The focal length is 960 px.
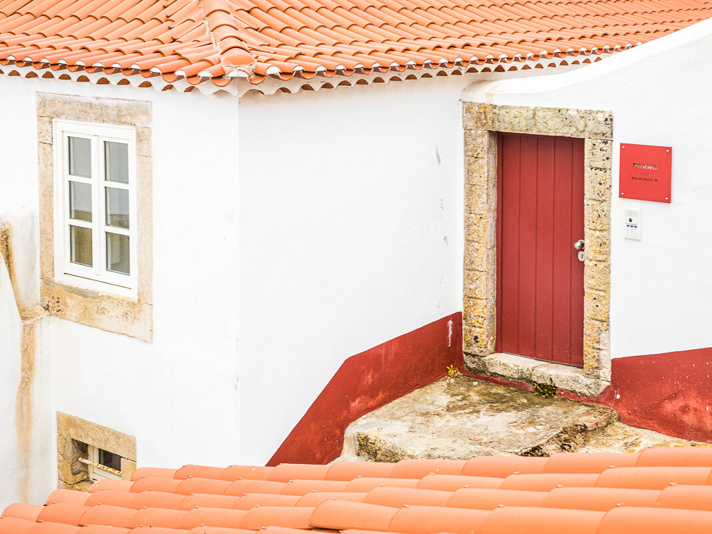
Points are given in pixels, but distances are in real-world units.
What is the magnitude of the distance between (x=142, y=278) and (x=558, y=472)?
12.2 ft

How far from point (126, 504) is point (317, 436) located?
7.09 ft

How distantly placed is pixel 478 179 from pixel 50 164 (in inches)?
132

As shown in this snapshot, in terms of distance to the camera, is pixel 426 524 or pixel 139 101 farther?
pixel 139 101

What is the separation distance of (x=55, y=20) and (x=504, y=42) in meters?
3.43

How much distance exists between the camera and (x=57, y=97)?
695 centimetres

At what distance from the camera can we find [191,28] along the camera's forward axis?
637cm

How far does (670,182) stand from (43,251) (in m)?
4.68

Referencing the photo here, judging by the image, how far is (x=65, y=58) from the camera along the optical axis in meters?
6.12

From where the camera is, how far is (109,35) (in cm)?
653

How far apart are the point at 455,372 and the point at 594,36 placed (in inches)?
124

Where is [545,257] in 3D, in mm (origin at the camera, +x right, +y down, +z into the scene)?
(1553, -79, 7829)

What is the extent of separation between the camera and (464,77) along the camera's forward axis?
7.76 meters

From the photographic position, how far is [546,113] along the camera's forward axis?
7.36m

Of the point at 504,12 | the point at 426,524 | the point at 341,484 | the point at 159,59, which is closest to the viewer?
the point at 426,524

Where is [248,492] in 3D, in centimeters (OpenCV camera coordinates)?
(-54, 114, 484)

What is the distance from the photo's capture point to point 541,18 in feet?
28.3

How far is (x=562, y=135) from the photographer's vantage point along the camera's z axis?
24.0 feet

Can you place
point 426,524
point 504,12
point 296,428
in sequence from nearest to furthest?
point 426,524 < point 296,428 < point 504,12

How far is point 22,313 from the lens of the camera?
287 inches

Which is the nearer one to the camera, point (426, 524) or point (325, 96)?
point (426, 524)

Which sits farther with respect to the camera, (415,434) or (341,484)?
(415,434)

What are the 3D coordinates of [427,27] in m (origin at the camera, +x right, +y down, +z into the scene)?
(0.57, -1.92, 7.66)
